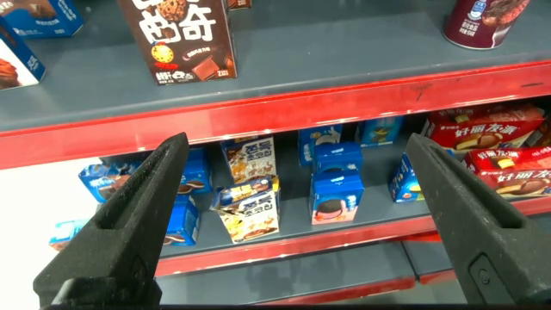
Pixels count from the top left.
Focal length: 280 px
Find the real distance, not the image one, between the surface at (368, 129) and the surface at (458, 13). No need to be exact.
16 inches.
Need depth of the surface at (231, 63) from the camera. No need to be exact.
11 inches.
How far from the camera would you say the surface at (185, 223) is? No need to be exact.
22 inches.
